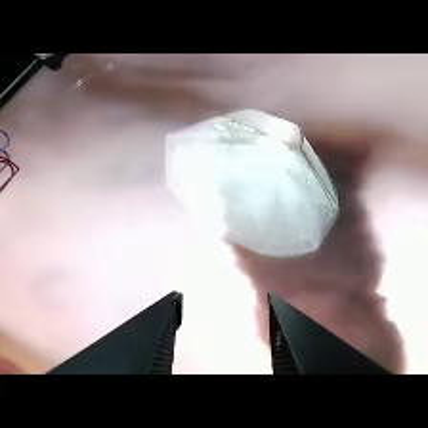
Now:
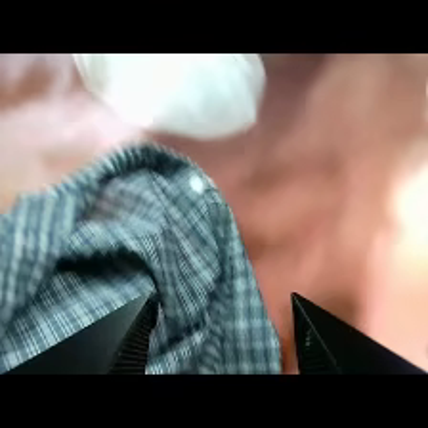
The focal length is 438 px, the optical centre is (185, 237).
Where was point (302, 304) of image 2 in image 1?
on the gripper
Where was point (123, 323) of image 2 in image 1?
on the gripper
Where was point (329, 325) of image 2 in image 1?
on the gripper
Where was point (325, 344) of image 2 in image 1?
on the gripper
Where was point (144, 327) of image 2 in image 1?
on the gripper
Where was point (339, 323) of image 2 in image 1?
on the gripper
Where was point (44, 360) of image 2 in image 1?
on the gripper
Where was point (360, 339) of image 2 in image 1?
on the gripper
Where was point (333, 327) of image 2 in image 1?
on the gripper
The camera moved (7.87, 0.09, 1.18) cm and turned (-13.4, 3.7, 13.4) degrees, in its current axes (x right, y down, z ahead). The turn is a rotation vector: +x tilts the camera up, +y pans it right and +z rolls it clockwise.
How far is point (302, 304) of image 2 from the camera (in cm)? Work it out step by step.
In image 1: it moves with the camera, so can't triangulate
Estimated depth ≈ 15.0 cm
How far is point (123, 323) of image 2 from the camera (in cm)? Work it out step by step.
In image 1: it moves with the camera, so can't triangulate
Estimated depth ≈ 13.3 cm
